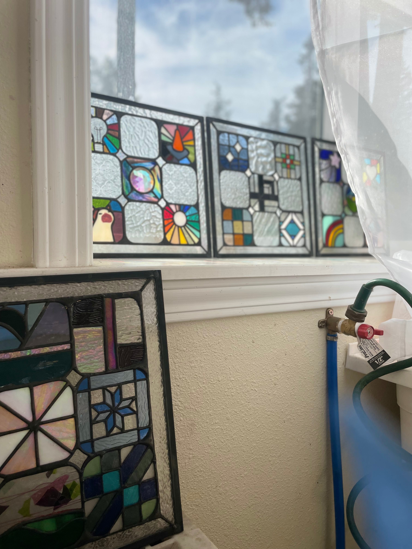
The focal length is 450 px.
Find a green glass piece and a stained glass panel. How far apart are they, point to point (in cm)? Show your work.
Green glass piece: pixel (53, 522), depth ≈ 57.2 cm
Stained glass panel: pixel (148, 181), depth ≈ 98.4 cm
Difference in the image plane ≈ 52.0 cm
Depth difference = 98.4 − 57.2 = 41.2 cm
Straight-line distance = √(difference in the image plane² + depth difference²) = √(52.0² + 41.2²) = 66.3 cm
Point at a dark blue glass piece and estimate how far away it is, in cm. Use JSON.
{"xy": [110, 516], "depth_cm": 59.8}
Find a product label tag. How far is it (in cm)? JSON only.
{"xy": [373, 352], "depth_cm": 86.3}
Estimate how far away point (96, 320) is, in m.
0.631
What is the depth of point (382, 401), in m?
1.043
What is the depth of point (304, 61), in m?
1.315
